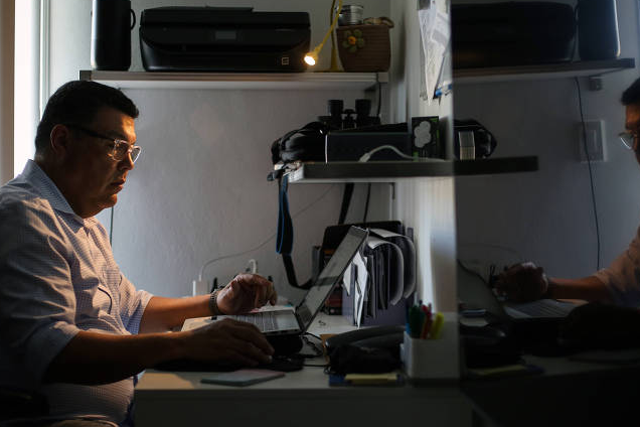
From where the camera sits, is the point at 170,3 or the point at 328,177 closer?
the point at 328,177

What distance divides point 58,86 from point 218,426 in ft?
6.06

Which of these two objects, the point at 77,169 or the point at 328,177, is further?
the point at 77,169

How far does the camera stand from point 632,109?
77cm

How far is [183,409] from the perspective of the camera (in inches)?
47.1

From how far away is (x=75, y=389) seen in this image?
148cm

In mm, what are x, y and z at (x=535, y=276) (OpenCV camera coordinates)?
(340, 99, 1045)

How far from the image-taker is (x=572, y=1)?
896 millimetres

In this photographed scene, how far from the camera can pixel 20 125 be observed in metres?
2.43

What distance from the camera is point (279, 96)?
2659mm

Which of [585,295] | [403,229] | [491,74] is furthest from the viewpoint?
[403,229]

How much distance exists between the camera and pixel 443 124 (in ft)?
4.76

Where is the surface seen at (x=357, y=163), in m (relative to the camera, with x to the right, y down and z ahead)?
(0.08, -0.10, 1.36)

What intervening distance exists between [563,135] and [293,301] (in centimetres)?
175

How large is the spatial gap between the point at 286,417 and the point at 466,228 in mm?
474

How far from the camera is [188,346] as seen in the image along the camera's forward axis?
4.47 feet

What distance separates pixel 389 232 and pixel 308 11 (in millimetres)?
1092

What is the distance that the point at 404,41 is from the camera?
222 centimetres

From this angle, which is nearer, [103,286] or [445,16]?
[445,16]

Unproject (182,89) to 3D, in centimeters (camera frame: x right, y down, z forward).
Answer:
(-54, -49, 263)

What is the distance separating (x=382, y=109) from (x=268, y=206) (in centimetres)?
60

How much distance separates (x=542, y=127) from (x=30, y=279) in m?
1.04

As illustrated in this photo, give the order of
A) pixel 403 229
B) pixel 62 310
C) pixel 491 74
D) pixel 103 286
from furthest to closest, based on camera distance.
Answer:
1. pixel 403 229
2. pixel 103 286
3. pixel 62 310
4. pixel 491 74
